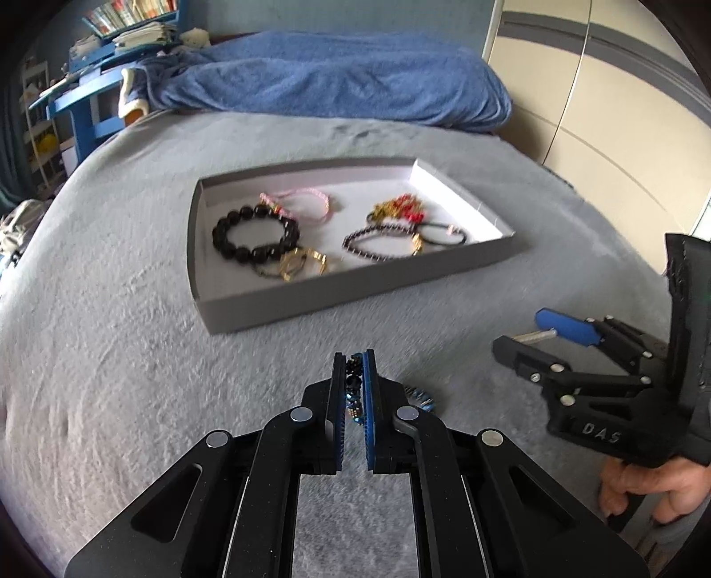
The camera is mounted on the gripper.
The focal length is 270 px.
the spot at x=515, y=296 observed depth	9.2 in
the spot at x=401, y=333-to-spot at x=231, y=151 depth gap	7.7 in
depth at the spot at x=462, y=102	27.3 in
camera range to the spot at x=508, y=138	51.7 in
